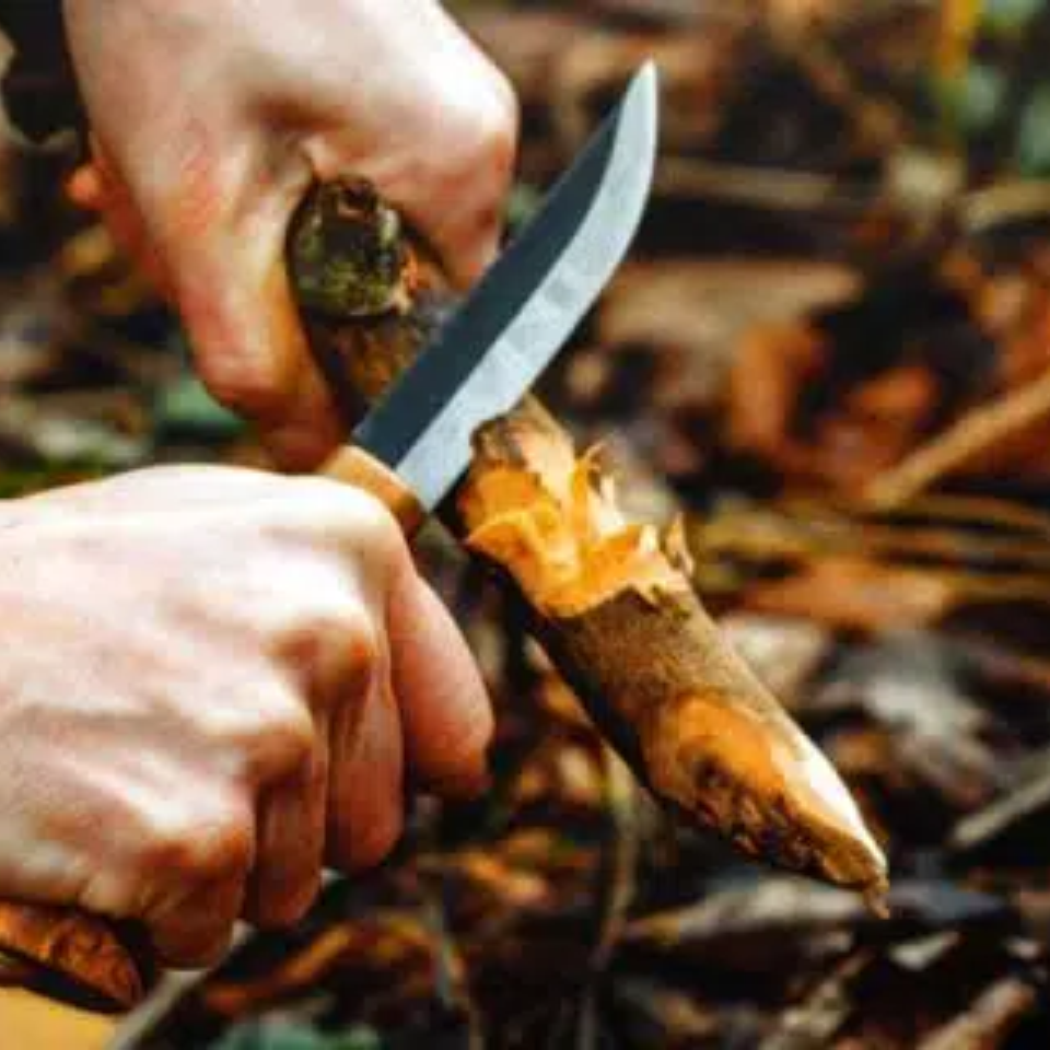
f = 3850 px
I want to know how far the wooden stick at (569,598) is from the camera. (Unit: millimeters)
Estimated at 774 millimeters.
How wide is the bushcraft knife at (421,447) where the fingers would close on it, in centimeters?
2.3 centimeters wide.
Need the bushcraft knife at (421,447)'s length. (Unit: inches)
Around 8.8 inches, longest side.
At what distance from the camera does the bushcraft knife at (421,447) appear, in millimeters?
It's about 763 millimeters away.
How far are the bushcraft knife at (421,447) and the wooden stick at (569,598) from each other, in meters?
~0.044 meters
